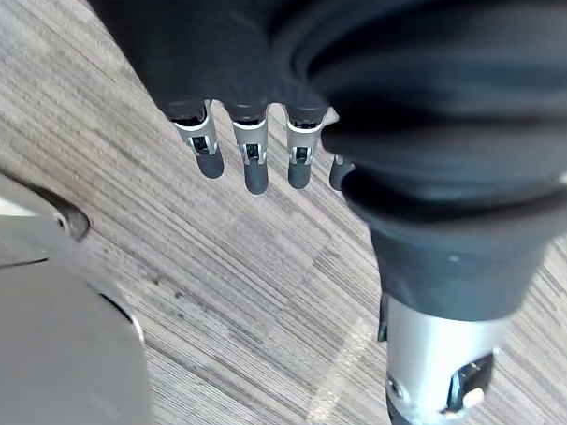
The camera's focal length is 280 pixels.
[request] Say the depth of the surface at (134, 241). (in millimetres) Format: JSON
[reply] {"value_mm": 497}
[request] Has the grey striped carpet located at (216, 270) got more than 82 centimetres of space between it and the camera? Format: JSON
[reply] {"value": false}
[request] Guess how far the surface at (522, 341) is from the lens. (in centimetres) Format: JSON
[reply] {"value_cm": 75.7}
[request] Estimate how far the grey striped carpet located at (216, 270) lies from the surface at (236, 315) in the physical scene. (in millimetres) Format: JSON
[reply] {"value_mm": 95}
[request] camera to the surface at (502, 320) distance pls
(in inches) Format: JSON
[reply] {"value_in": 3.4}
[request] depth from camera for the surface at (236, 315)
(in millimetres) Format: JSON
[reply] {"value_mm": 540}
